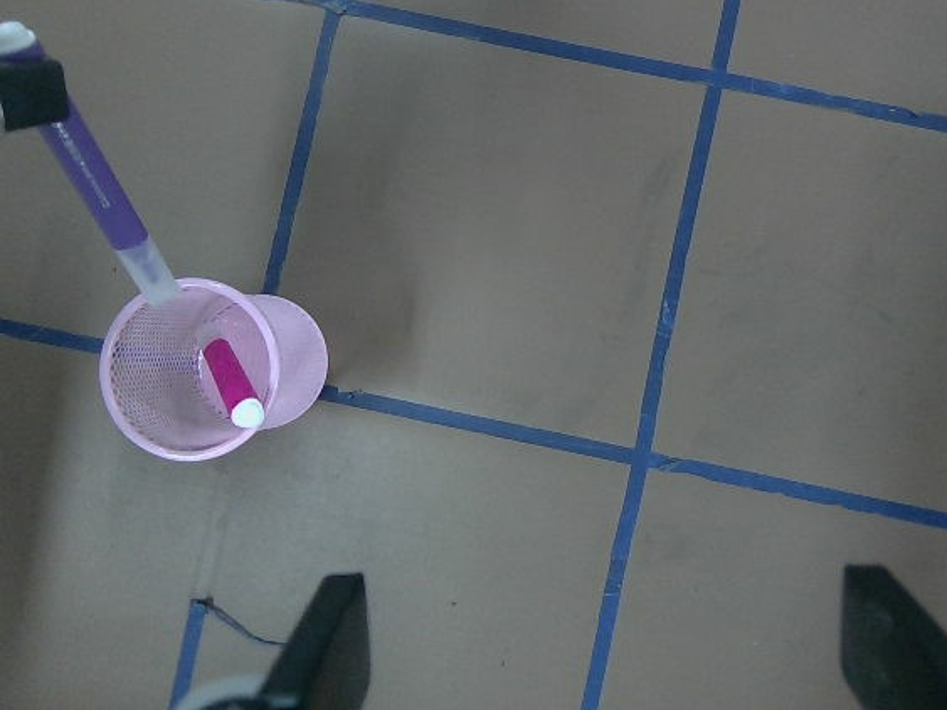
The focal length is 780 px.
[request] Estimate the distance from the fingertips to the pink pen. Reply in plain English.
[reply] The gap from the gripper tips to the pink pen is around 26.5 centimetres.
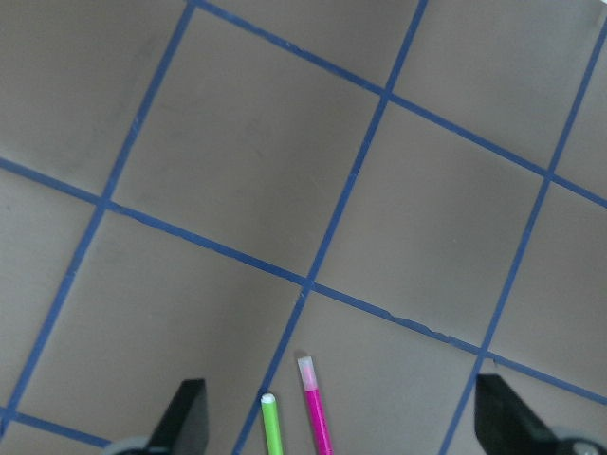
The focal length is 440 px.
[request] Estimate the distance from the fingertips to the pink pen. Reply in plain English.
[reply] The gap from the gripper tips to the pink pen is around 35.4 centimetres.
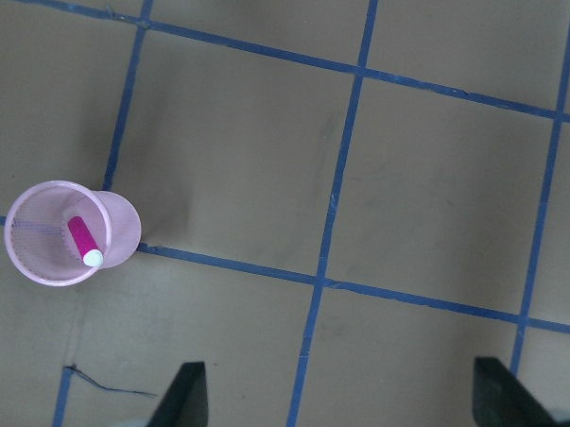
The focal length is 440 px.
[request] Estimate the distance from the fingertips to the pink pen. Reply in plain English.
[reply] The gap from the gripper tips to the pink pen is around 28.1 centimetres.
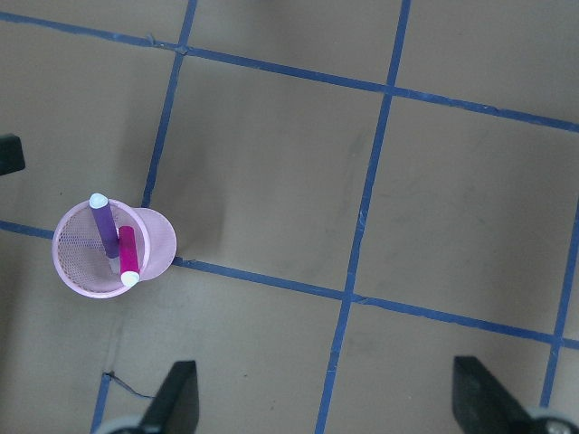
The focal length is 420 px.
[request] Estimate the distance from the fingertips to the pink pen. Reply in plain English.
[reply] The gap from the gripper tips to the pink pen is around 28.4 centimetres.
